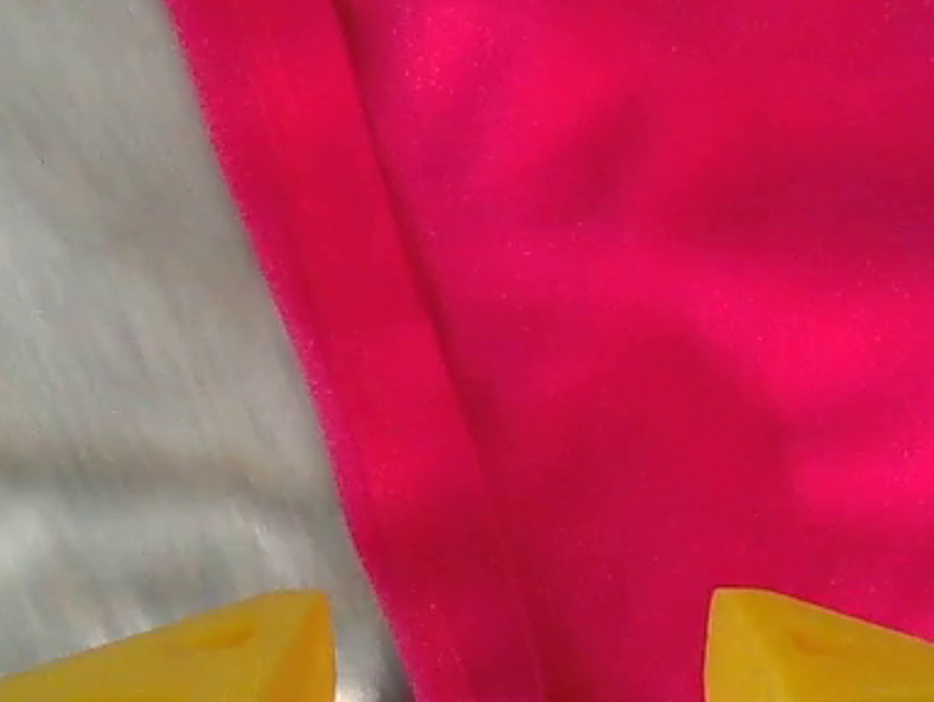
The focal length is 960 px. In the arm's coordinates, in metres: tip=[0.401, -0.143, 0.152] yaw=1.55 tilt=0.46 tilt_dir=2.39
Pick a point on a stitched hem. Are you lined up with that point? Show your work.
Stitched hem: pixel (326, 258)
Going straight down, the gripper lands at: (334, 379)
Gap right in the picture ≈ -0.001 m
Gap up in the picture ≈ 0.028 m
Picture right, in the arm's axes = (cos(yaw), sin(yaw)) = (cos(1.55), sin(1.55)) = (0.021, 1.000)
Picture up, in the arm's axes = (-sin(yaw), cos(yaw)) = (-1.000, 0.021)
Move = gap right × picture right + gap up × picture up = -0.001 × (0.021, 1.000) + 0.028 × (-1.000, 0.021) = (-0.028, 0.000) m
Goal = tip + move = (0.401, -0.143) + (-0.028, 0.000) = (0.373, -0.143) m
Distance to move = √((-0.028)² + 0.000²) = 0.028 m
Lined up (within 0.02 m)? 0.028 ≥ 0.02, so no
